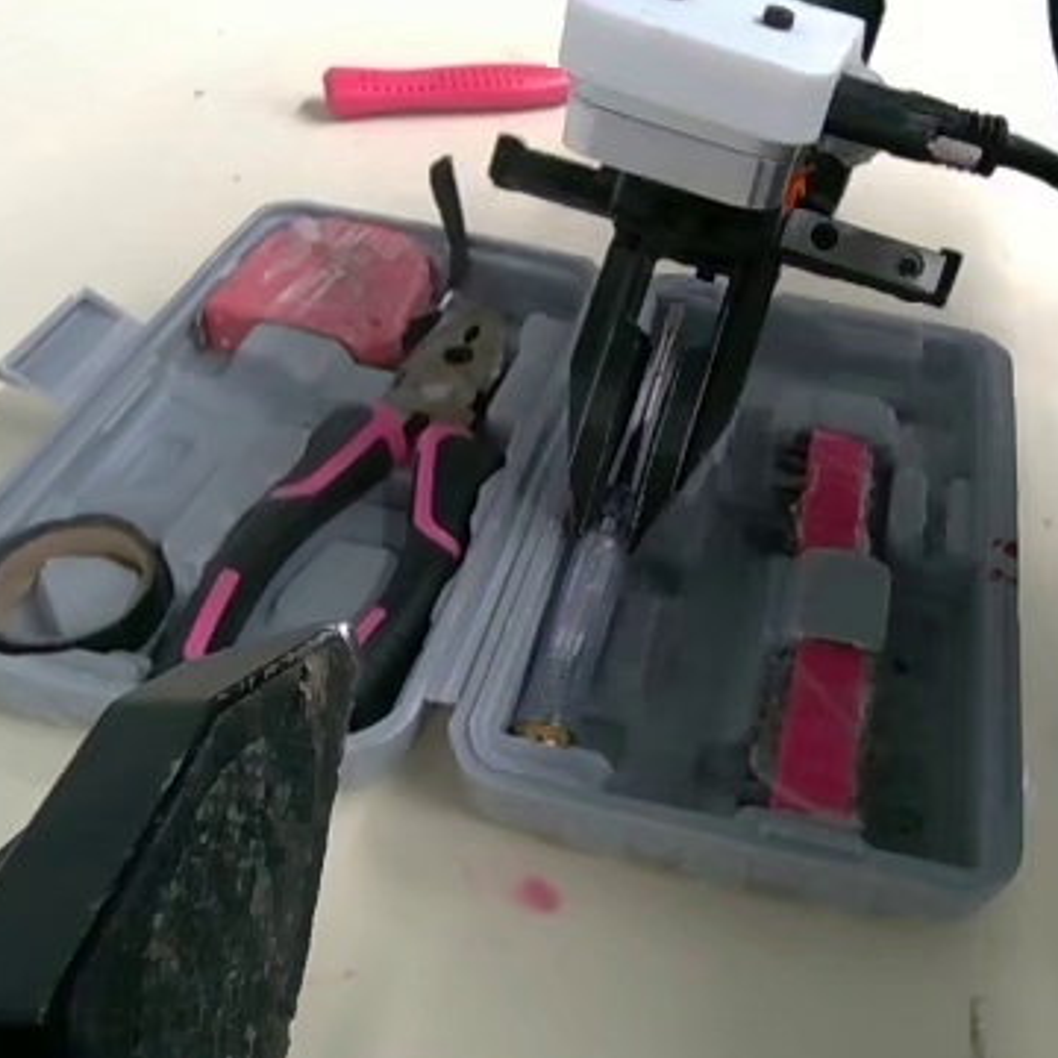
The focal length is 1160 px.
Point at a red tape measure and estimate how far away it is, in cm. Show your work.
Location: (315, 298)
Endpoints: (225, 279), (436, 298)
Span in the image = sqrt((436 - 225)^2 + (298 - 279)^2) = 212 px
True span: about 6.2 cm
Distance = focal length * true span / span in the image = 1160 * 6.2 / 212 = 33.9 cm
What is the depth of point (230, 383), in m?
0.314
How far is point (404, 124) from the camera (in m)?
0.454
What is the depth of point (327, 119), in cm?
45.3
